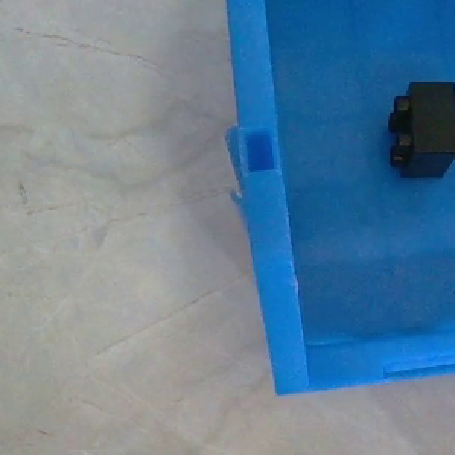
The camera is 27 cm above the table.
